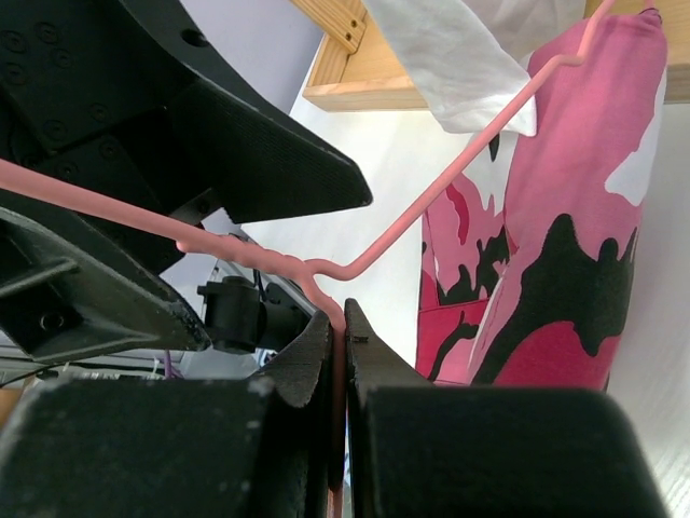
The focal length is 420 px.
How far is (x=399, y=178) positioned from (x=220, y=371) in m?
0.455

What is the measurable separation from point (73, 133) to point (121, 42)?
0.036 metres

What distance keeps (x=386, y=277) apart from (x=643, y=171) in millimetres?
307

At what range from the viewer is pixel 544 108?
0.778ft

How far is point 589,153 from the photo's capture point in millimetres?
218

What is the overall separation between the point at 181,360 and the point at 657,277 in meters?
0.800

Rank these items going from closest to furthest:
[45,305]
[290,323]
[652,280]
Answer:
[45,305]
[652,280]
[290,323]

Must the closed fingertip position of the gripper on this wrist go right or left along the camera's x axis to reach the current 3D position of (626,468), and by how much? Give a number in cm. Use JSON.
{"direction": "right", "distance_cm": 2.3}

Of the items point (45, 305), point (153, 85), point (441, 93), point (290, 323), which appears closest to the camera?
point (45, 305)

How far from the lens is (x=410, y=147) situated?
1.713ft

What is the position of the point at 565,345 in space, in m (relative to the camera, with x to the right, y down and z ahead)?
(0.107, 0.043, 0.205)

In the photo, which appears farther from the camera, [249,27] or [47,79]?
[249,27]

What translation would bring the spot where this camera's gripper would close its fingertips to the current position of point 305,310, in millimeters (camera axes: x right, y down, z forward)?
(-55, 54, 442)

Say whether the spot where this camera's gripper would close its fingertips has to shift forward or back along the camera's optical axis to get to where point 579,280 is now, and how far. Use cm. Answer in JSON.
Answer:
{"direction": "forward", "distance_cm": 5.9}

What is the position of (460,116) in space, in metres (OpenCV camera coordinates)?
(0.071, -0.089, 0.262)

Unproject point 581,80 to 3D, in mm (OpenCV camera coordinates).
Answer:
(128, -97, 227)

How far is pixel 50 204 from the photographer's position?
0.091m

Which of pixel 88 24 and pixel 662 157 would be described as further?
pixel 662 157

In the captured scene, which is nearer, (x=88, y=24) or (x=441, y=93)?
(x=88, y=24)

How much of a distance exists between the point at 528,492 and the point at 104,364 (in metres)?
0.881

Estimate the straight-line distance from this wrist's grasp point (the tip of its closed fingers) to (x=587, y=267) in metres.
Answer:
0.137

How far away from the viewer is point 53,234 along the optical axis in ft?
0.302

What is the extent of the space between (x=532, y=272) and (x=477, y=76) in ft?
0.366

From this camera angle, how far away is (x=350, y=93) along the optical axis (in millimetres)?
564

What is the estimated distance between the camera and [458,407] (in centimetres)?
3.3

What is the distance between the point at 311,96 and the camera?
0.638 meters

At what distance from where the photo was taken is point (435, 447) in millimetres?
31
